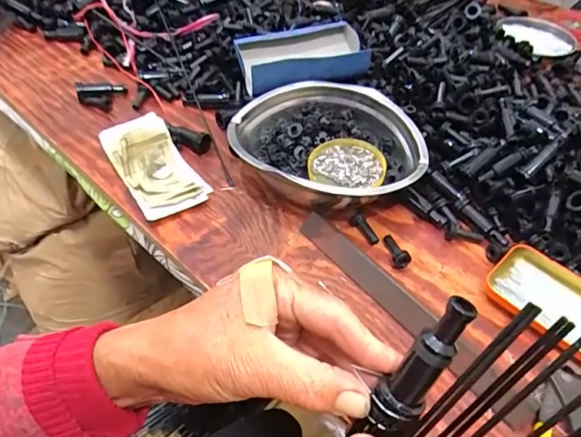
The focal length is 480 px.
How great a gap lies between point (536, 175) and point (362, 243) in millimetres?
216

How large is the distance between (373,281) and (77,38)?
629mm

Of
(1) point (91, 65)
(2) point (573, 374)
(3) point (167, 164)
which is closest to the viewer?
(2) point (573, 374)

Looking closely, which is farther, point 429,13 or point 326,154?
point 429,13

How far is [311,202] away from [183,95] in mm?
285

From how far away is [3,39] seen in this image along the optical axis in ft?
2.568

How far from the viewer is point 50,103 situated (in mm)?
661

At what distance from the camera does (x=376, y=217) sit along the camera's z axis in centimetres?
53.4

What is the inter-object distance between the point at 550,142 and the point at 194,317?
0.478 m

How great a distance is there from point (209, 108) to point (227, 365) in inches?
19.33

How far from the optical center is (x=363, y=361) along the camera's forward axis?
0.243m

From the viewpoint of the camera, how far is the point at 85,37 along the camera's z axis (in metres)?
0.762

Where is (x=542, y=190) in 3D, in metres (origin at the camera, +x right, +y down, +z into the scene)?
(0.283, -0.031, 0.541)

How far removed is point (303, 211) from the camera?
53.5 cm

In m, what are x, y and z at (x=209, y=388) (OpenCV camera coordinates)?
(-0.040, 0.083, 0.236)

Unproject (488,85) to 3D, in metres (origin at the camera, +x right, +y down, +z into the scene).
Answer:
(0.258, -0.173, 0.629)

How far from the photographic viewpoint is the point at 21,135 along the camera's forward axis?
91.5cm

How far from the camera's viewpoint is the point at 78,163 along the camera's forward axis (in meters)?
0.582

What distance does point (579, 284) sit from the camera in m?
0.465

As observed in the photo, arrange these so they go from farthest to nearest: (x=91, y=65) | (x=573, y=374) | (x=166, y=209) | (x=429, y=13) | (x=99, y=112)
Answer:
(x=429, y=13)
(x=91, y=65)
(x=99, y=112)
(x=166, y=209)
(x=573, y=374)

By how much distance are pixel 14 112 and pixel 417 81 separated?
0.565 m

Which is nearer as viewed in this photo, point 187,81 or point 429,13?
point 187,81

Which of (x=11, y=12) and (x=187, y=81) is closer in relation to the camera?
(x=187, y=81)
